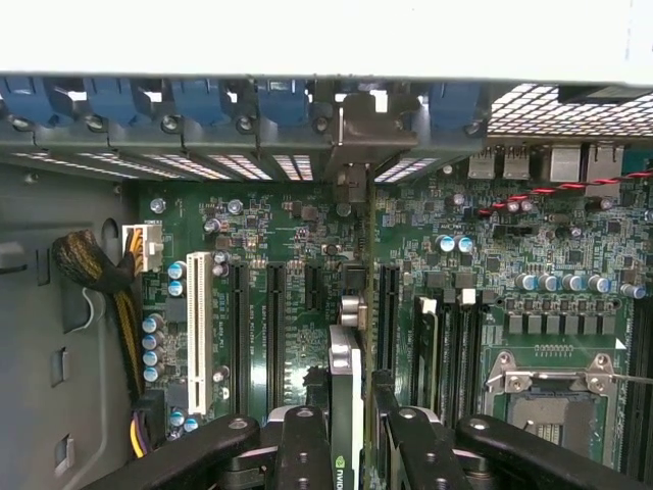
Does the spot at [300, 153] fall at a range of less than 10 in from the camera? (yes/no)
yes
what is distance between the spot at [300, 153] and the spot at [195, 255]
4.3 in
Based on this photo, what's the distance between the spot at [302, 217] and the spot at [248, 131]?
4.4 in
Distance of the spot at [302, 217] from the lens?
8.6 in
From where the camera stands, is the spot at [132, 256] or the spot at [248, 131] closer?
the spot at [248, 131]
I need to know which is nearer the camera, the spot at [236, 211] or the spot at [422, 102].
the spot at [422, 102]
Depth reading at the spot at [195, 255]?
8.2 in
